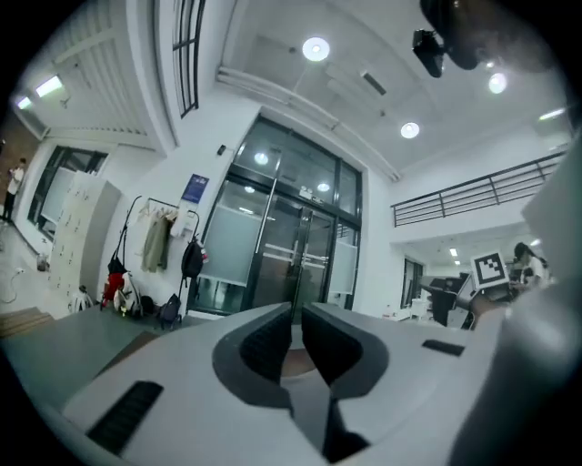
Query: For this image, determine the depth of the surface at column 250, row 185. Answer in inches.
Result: approx. 98.0 in
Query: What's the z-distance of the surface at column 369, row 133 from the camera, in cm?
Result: approx. 317.7 cm
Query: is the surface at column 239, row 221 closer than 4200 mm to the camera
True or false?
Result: true
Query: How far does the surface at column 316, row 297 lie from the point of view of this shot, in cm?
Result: approx. 276.0 cm
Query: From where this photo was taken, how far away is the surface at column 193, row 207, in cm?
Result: approx. 173.8 cm
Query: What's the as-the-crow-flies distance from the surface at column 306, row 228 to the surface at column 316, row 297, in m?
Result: approx. 1.469 m
